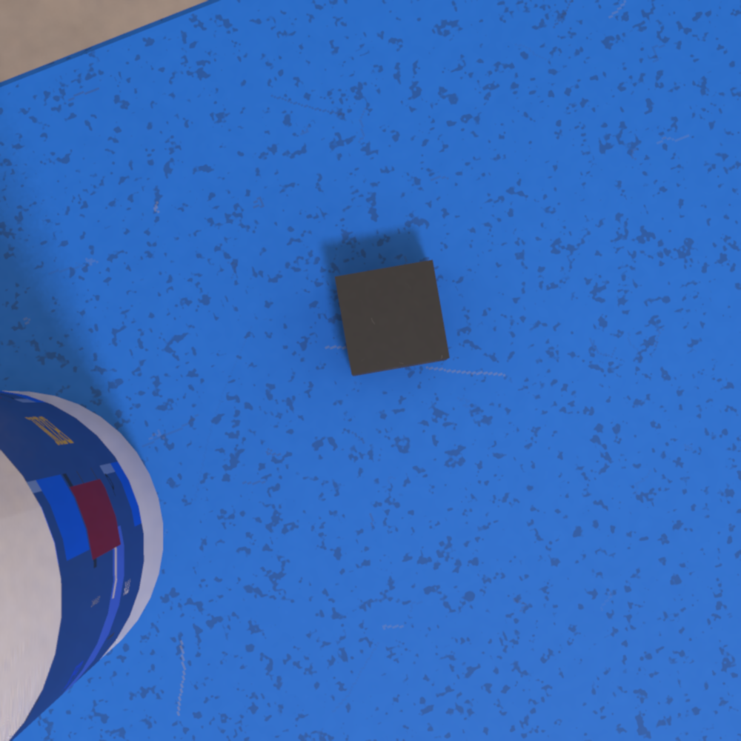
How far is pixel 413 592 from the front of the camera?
48.5 centimetres

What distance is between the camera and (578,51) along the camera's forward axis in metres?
0.488

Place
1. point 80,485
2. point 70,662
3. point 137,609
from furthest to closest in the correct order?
1. point 137,609
2. point 80,485
3. point 70,662

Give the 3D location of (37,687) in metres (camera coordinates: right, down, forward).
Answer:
(-0.067, 0.063, 0.322)

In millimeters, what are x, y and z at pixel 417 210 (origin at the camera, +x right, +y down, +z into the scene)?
(14, -48, 487)

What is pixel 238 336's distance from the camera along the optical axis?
487 mm

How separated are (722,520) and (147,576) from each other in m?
0.172

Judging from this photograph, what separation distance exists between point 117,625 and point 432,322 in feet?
0.399

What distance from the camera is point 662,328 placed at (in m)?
0.486

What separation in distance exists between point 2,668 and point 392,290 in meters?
0.205

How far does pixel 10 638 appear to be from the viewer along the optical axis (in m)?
0.285

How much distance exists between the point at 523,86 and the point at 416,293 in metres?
0.078

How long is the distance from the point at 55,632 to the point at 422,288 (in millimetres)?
171

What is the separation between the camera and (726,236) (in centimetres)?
48.6

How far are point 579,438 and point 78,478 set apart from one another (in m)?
0.167

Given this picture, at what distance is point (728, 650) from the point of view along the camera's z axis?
484mm

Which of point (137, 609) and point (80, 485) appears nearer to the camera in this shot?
point (80, 485)

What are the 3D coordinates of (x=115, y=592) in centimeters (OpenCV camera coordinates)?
(-6.3, 5.5, 40.0)

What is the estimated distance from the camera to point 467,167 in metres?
0.487

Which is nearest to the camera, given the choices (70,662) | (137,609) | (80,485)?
(70,662)

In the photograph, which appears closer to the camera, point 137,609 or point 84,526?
point 84,526

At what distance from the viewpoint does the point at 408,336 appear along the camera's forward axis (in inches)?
18.02
